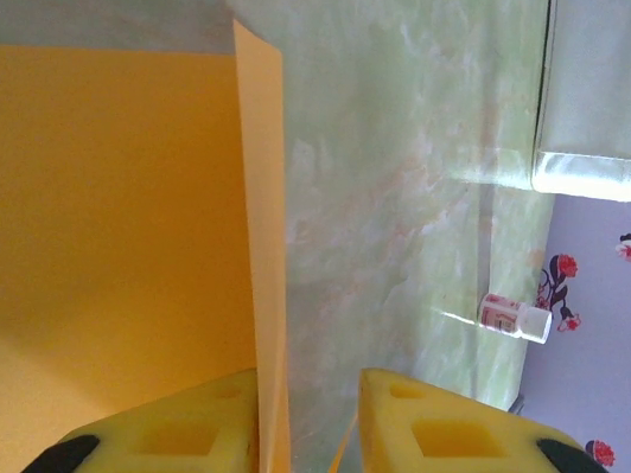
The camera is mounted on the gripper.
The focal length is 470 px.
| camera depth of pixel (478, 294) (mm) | 380 |
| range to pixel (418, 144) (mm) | 239 |
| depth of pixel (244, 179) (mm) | 135 |
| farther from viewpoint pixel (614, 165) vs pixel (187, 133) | pixel (614, 165) |
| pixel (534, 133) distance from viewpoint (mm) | 435 |
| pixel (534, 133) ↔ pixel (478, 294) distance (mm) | 171 |
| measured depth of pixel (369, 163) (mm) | 204 |
